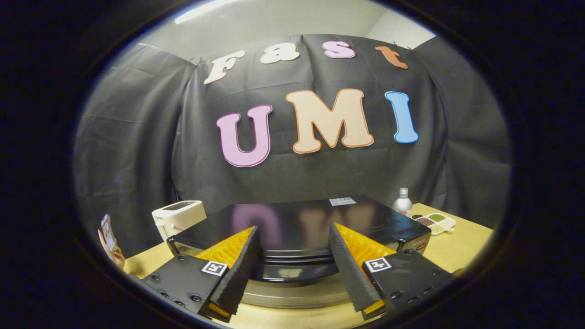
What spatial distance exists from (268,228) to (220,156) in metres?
0.614

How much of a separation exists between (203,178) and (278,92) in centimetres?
63.0

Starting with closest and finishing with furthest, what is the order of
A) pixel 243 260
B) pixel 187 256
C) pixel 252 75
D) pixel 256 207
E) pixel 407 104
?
pixel 187 256
pixel 243 260
pixel 256 207
pixel 407 104
pixel 252 75

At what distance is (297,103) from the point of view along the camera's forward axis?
23.71 inches

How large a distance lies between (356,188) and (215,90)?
978 mm

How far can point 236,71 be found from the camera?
0.651 m

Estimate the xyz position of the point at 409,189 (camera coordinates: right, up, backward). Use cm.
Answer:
(56.2, -11.1, -58.3)

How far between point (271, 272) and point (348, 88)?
30.37 inches

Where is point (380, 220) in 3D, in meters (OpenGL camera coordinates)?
(0.116, -0.079, -0.171)

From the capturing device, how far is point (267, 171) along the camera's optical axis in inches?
25.45

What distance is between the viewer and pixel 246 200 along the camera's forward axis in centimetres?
67.0

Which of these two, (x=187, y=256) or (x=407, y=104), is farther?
(x=407, y=104)

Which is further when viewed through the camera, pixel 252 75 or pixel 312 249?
pixel 252 75

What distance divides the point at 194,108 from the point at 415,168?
1.291 metres

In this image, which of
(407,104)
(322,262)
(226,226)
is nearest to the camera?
(322,262)

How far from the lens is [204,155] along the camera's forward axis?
26.81 inches

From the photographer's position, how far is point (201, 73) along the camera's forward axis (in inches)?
26.86

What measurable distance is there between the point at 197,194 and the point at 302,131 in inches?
26.76

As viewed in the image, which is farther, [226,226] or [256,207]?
[256,207]

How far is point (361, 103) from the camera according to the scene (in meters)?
0.573

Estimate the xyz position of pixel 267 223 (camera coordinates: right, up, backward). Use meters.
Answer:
(-0.043, -0.090, -0.206)

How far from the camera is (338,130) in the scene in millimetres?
594

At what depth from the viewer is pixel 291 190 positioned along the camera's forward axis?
25.18 inches
